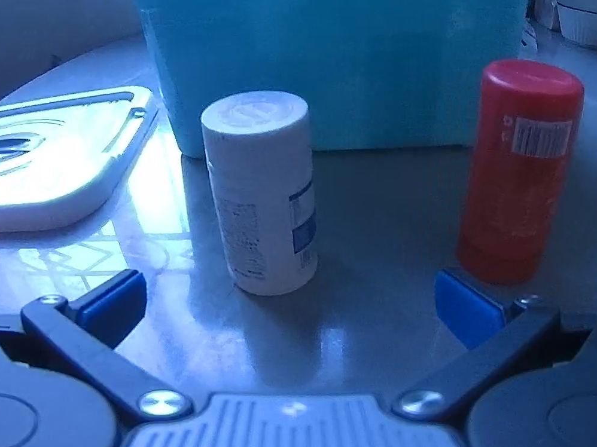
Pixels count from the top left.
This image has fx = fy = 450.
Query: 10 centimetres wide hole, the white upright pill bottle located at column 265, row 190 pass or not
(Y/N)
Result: Y.
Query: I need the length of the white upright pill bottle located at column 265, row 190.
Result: It's 9.8 centimetres long.
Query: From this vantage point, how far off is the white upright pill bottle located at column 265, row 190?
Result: It's about 18.3 centimetres away.
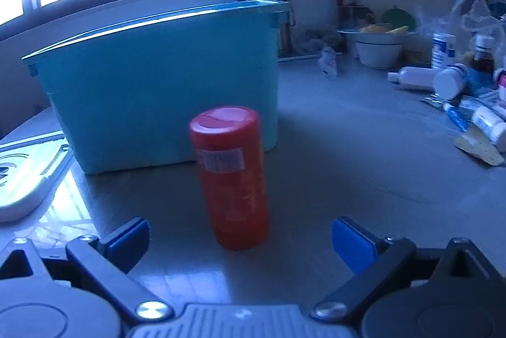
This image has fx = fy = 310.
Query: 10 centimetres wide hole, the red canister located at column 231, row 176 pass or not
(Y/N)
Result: Y.
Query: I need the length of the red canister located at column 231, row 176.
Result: It's 11.2 centimetres long.
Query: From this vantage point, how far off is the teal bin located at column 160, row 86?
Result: It's about 30.1 centimetres away.
